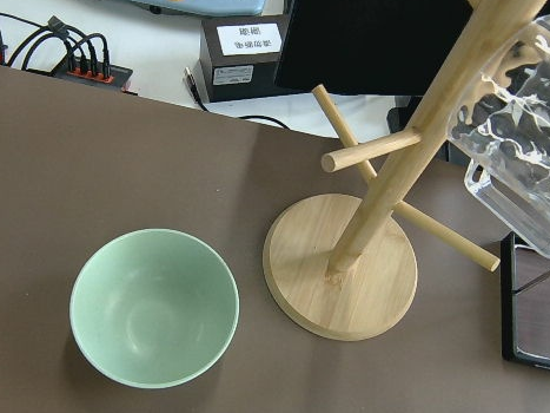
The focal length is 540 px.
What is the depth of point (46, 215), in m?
0.526
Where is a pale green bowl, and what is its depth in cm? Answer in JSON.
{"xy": [156, 295], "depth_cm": 48.4}
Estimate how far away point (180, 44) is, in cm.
77.2
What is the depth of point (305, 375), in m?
0.482
